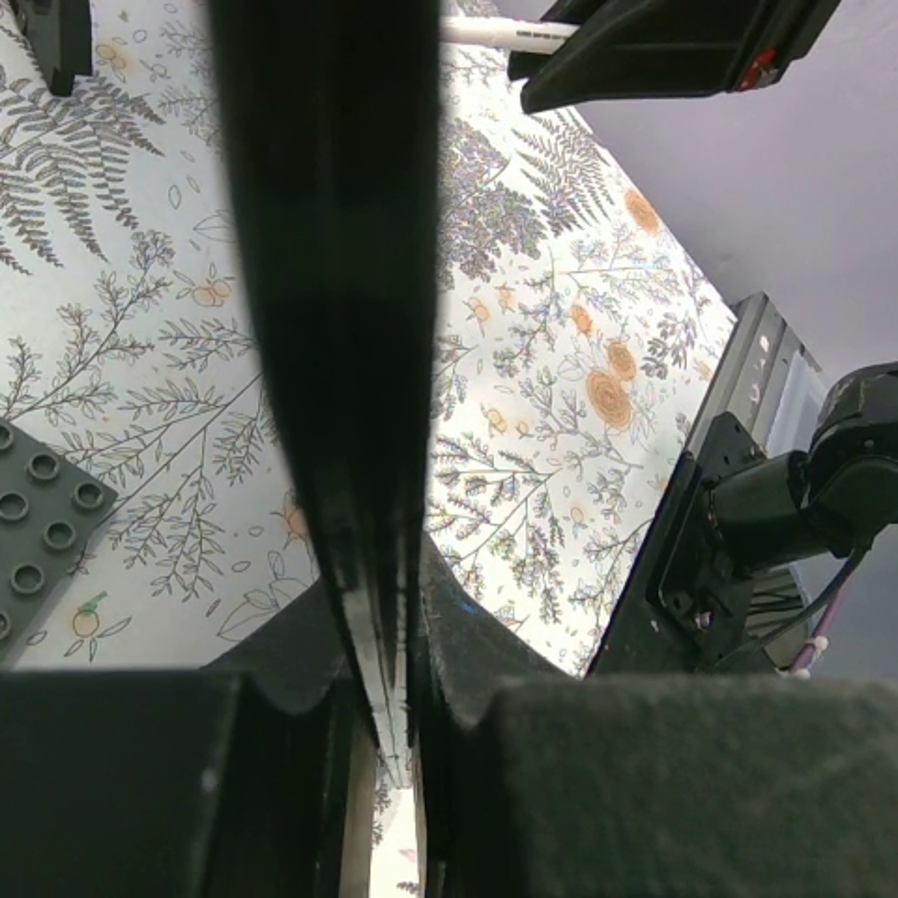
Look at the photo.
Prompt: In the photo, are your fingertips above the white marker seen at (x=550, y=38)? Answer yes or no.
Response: No.

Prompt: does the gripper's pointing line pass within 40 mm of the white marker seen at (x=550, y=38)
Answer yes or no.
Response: No.

